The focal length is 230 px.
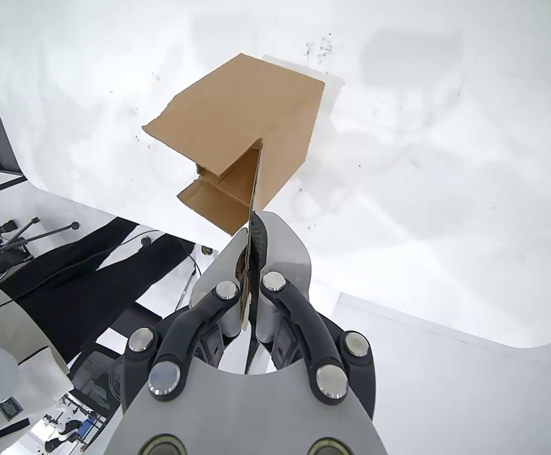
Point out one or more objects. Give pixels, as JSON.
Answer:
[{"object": "carton", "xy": [255, 133]}]

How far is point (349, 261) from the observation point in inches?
12.33

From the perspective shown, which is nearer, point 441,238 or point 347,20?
point 347,20

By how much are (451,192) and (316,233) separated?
15.2cm

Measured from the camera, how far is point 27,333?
50.9 centimetres

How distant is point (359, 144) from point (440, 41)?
0.10 meters

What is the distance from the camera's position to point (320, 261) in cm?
32.6

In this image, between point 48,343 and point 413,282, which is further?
point 48,343

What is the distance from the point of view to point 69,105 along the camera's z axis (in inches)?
11.73

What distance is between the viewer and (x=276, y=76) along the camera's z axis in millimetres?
192

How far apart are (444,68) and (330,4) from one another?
4.35 inches

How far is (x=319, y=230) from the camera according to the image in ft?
0.99

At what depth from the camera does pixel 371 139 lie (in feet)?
0.75

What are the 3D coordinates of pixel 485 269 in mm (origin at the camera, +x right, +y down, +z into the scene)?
(241, 49, 262)

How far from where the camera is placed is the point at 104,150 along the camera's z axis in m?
0.33

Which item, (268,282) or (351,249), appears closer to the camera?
(268,282)

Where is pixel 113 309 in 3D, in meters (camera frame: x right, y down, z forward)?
(-0.550, 0.280, 0.708)

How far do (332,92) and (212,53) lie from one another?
131mm
